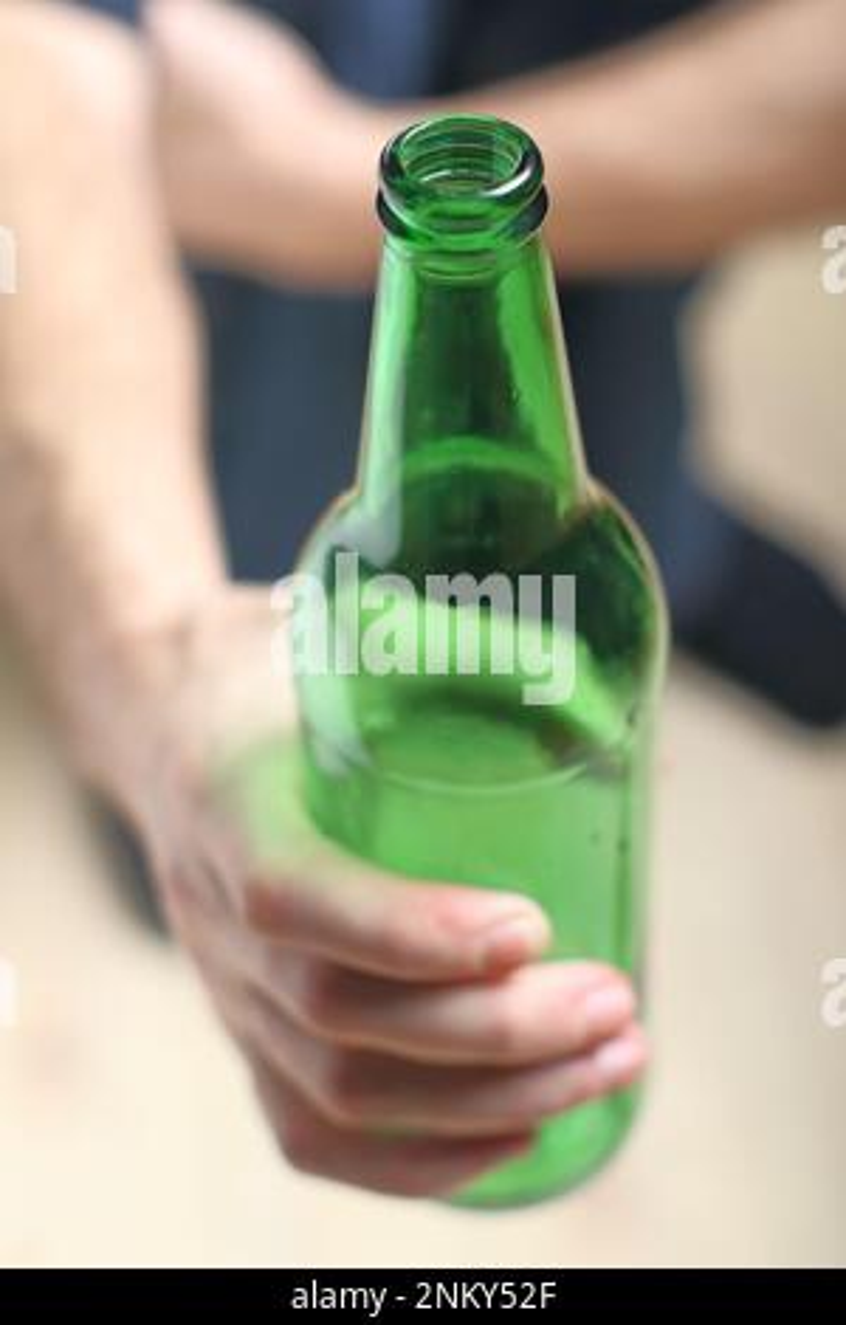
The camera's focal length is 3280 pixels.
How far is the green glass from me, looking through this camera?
57.1 cm.
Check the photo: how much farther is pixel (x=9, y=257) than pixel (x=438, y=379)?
18.5 cm.
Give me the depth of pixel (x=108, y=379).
72.5 cm.
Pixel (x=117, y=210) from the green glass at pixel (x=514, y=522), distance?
21.8 cm.
